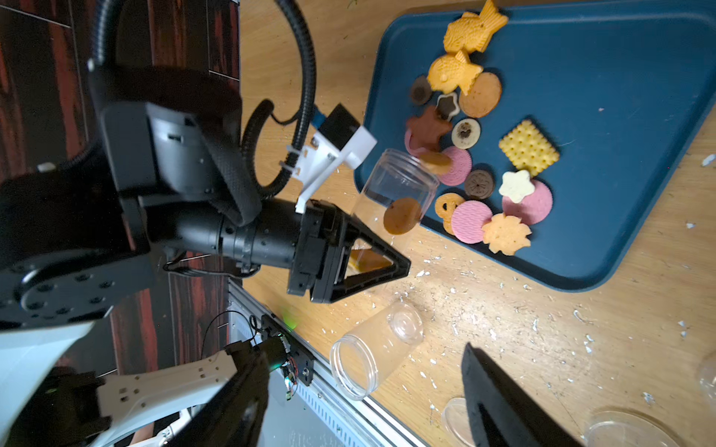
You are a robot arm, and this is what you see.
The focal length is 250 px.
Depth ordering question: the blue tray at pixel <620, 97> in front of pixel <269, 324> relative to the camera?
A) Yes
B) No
A

